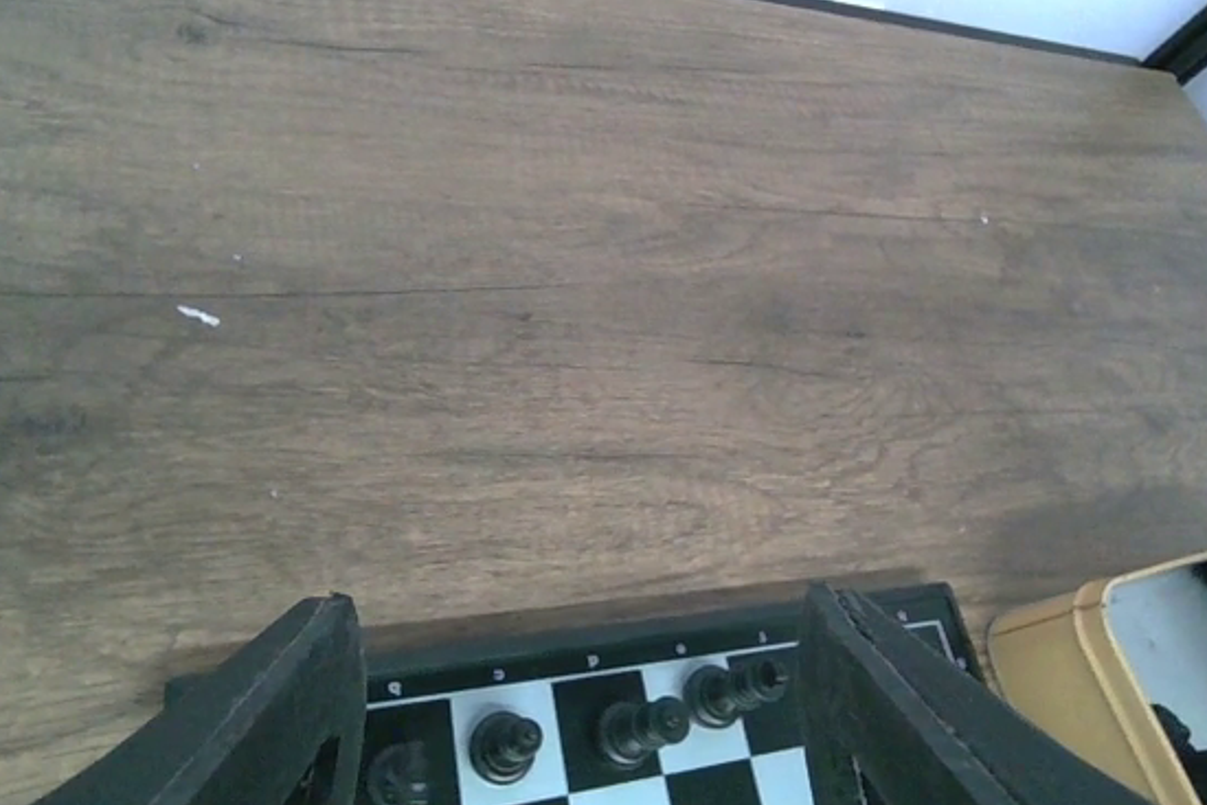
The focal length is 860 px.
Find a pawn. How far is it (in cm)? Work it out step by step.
Location: (508, 740)
Edge pixels: (473, 738), (534, 758)
Size in pixels = sqrt((534 - 473)^2 + (758 - 738)^2) = 64 px
Actual size ≈ 1.8 cm
Distance from the camera = focal length * actual size / size in pixels = 860 * 1.8 / 64 = 24.2 cm
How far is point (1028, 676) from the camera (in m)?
0.329
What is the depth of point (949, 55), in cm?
59.0
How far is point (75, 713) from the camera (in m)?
0.235
